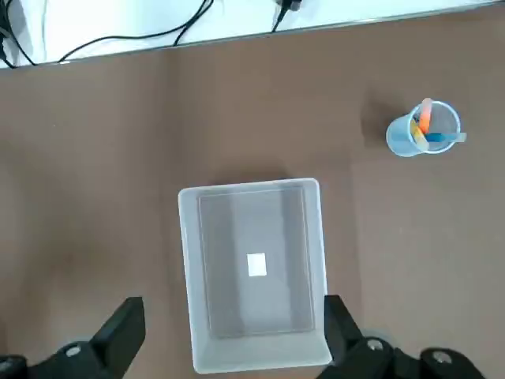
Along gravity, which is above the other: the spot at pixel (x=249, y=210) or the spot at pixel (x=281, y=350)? The spot at pixel (x=281, y=350).
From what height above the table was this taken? 23.9in.
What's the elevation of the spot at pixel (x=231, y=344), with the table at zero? 0.6in.
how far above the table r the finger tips 17.8in.
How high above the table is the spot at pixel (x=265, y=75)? 0.0in.
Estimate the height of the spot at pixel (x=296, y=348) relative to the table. 1.7in.
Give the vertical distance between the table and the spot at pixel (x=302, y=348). 1.8in.
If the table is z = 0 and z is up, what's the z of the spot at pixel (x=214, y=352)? 1.5in.
